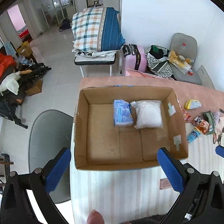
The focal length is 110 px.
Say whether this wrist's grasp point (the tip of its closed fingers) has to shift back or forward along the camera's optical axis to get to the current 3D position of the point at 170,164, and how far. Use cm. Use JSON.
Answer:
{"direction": "back", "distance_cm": 5.3}

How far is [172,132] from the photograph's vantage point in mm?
335

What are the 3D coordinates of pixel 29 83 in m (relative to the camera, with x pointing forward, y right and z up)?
(1.219, -1.284, 0.453)

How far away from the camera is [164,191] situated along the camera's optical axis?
27.7cm

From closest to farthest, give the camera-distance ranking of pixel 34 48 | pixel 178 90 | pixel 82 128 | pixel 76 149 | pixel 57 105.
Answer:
pixel 76 149 < pixel 82 128 < pixel 178 90 < pixel 57 105 < pixel 34 48

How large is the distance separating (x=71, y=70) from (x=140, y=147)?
148.4 centimetres

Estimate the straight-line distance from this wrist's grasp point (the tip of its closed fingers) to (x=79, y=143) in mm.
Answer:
190

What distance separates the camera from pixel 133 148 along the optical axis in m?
0.347

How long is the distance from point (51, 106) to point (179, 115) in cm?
134.8

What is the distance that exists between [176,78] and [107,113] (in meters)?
0.886

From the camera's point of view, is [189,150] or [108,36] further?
[108,36]

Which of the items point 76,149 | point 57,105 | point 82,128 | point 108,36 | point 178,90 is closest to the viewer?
point 76,149

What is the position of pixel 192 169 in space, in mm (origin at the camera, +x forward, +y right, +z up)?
(59, 68, -48)

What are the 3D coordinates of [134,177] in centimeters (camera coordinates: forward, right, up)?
(31.1, 7.8, -22.5)

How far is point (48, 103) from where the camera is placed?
1213mm

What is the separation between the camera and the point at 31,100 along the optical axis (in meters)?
1.251

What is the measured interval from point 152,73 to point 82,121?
0.911 metres

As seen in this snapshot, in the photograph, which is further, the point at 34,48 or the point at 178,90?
the point at 34,48

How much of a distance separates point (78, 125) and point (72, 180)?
0.698ft

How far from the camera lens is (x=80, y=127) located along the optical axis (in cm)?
31.1

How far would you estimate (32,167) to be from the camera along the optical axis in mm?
210

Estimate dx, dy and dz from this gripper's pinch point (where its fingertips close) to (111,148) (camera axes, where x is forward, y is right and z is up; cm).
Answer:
(21.7, -0.3, -8.6)

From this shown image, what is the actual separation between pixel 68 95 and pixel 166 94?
1.172m

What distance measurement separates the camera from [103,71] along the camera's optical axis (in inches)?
54.59

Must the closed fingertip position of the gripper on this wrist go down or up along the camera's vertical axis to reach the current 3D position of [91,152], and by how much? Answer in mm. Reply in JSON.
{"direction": "down", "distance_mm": 100}

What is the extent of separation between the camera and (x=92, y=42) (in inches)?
32.85
